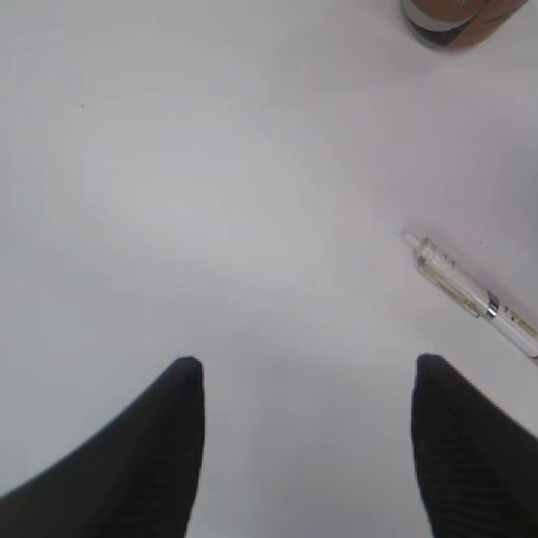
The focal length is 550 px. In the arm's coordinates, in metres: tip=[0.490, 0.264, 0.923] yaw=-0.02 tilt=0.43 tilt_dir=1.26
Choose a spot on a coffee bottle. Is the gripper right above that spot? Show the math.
Coffee bottle: pixel (450, 22)
Spot straight below the gripper: (265, 325)
Offset right in the image ≈ 0.083 m
Offset up in the image ≈ 0.146 m
Image right, in the arm's axes = (cos(yaw), sin(yaw)) = (cos(-0.02), sin(-0.02)) = (1.000, -0.020)
Image up, in the arm's axes = (-sin(yaw), cos(yaw)) = (0.020, 1.000)
Move = offset right × image right + offset up × image up = 0.083 × (1.000, -0.020) + 0.146 × (0.020, 1.000) = (0.086, 0.144) m
New position = tip + move = (0.490, 0.264) + (0.086, 0.144) = (0.576, 0.408) m
Length of the move = √(0.086² + 0.144²) = 0.168 m
Lined up (within 0.02 m)? 0.168 ≥ 0.02, so no
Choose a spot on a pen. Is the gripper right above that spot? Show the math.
Pen: pixel (437, 266)
Spot straight below the gripper: (265, 325)
Offset right in the image ≈ 0.086 m
Offset up in the image ≈ 0.031 m
Image right, in the arm's axes = (cos(yaw), sin(yaw)) = (cos(-0.02), sin(-0.02)) = (1.000, -0.020)
Image up, in the arm's axes = (-sin(yaw), cos(yaw)) = (0.020, 1.000)
Move = offset right × image right + offset up × image up = 0.086 × (1.000, -0.020) + 0.031 × (0.020, 1.000) = (0.087, 0.029) m
New position = tip + move = (0.490, 0.264) + (0.087, 0.029) = (0.577, 0.293) m
Length of the move = √(0.087² + 0.029²) = 0.092 m
Lined up (within 0.02 m)? 0.092 ≥ 0.02, so no
